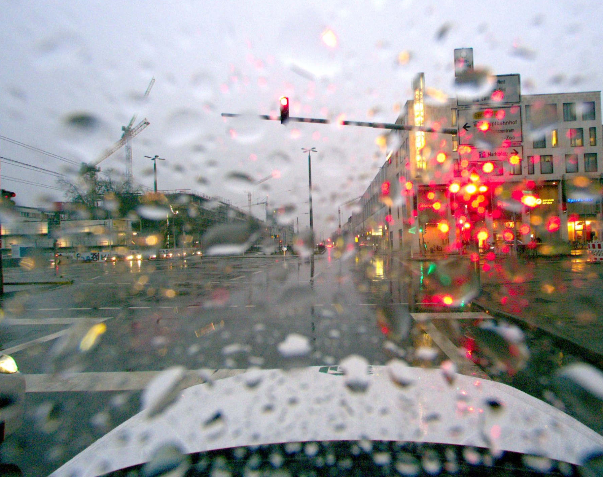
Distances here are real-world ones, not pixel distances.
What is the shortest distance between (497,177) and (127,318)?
4696 cm

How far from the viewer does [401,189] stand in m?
49.4

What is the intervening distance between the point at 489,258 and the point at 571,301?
56.3 feet

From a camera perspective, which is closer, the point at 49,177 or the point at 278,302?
the point at 278,302

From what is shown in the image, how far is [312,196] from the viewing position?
46205 mm

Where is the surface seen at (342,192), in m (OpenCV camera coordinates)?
(7.39, -7.91, 56.07)

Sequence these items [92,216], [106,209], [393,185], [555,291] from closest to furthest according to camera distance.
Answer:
[555,291] → [393,185] → [106,209] → [92,216]

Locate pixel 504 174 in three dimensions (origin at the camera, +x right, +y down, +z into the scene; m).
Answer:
(27.96, -8.64, 41.53)

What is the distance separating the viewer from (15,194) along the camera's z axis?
11.8 meters

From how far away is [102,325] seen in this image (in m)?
6.88

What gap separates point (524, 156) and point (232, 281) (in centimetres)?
1134

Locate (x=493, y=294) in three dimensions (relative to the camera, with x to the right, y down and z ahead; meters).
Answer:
(5.17, 1.49, 8.14)

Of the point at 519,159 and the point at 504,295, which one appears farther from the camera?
the point at 519,159

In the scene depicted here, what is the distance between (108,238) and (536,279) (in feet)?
229

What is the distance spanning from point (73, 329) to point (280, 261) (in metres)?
33.7

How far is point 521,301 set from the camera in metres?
7.06

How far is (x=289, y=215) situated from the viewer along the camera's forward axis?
4020 centimetres

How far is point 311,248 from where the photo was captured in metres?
46.2

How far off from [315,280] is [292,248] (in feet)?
115

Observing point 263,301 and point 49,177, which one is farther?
point 49,177

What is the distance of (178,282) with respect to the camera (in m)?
13.8

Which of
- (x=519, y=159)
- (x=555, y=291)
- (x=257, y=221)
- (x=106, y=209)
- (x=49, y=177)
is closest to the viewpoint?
(x=555, y=291)

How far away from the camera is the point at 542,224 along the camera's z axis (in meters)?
43.6
